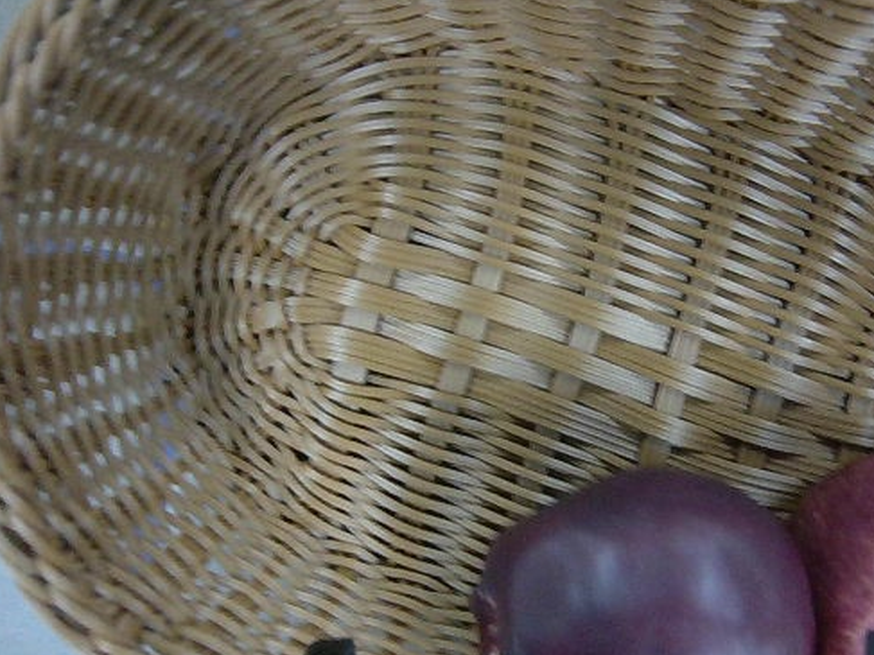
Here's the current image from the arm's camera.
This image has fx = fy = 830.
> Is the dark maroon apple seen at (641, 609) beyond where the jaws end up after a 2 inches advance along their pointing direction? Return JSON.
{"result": false}
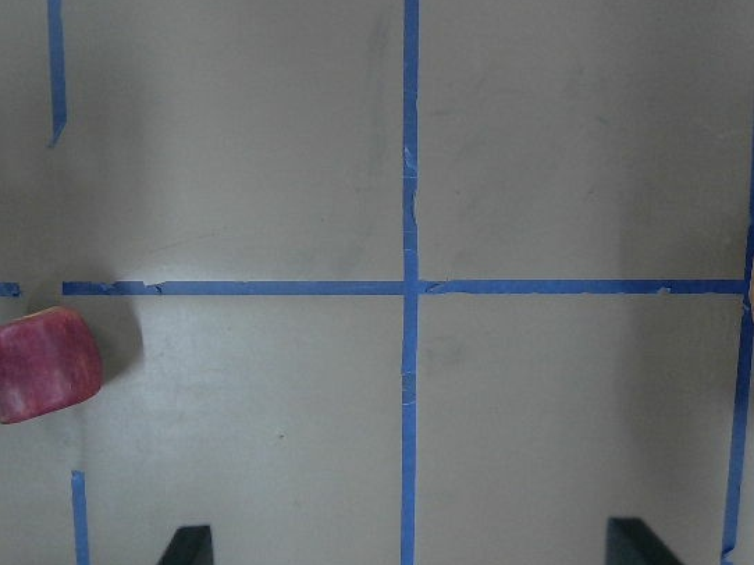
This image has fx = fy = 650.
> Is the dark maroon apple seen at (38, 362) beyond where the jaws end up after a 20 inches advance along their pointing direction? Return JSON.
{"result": false}
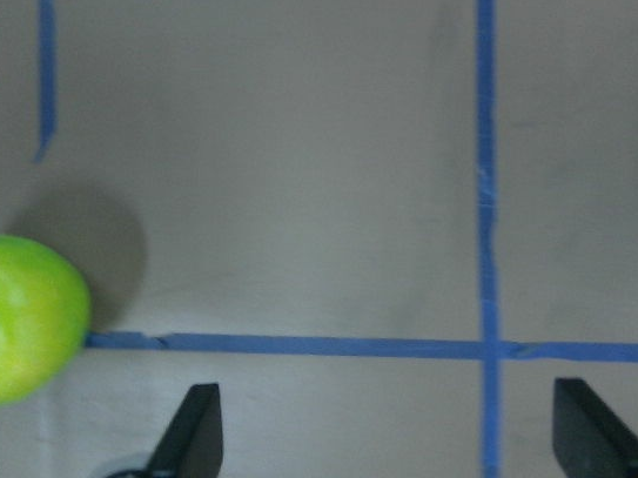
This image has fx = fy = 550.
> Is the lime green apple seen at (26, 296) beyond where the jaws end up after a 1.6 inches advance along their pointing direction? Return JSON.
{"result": true}
